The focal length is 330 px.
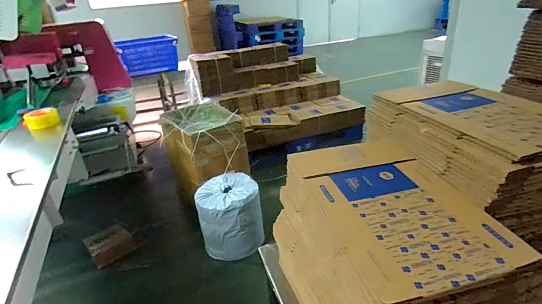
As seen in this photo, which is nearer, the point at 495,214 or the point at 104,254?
the point at 495,214

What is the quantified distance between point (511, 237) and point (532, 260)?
40 millimetres

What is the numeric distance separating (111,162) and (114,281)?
727 millimetres

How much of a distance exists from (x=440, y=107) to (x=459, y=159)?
151 mm

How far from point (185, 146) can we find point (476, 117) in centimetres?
157.3

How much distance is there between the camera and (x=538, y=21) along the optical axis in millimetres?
780

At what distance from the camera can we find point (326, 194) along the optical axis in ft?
1.609

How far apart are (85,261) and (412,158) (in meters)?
1.910

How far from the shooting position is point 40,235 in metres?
0.927

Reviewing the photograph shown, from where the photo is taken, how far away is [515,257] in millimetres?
376

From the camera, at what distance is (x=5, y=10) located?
192.5 centimetres

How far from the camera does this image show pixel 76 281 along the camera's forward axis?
5.565 ft

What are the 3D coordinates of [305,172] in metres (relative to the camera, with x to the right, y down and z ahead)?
(0.057, 0.033, 0.547)

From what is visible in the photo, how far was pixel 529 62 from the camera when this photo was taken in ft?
2.680

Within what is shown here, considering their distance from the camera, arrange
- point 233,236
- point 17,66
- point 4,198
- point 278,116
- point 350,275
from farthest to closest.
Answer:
point 278,116, point 17,66, point 233,236, point 4,198, point 350,275

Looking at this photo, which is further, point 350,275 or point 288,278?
point 288,278

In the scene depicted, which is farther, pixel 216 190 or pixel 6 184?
pixel 216 190

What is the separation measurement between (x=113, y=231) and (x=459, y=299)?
2.049 m

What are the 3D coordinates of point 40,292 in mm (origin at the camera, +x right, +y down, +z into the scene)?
(-1107, 676, 1603)

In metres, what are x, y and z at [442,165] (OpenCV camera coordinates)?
(0.276, 0.022, 0.523)

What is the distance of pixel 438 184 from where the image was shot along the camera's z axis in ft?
1.662

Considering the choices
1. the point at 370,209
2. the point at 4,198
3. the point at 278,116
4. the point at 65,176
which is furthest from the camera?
the point at 278,116

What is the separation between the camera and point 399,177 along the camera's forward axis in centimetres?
53.1
